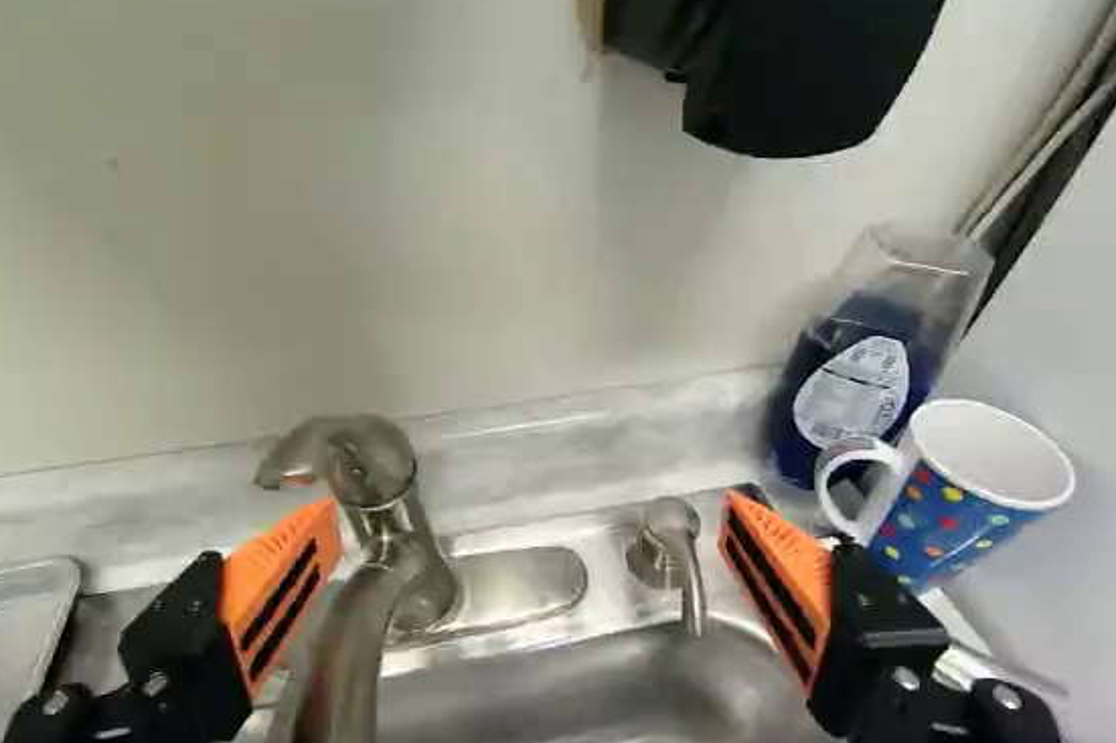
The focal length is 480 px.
Query: Measure the width of the blue-and-white dotted mug from the image. (in mm)
Result: 90 mm
Query: Which of the blue-and-white dotted mug and the curved silver faucet is the camera farther from?
Result: The blue-and-white dotted mug
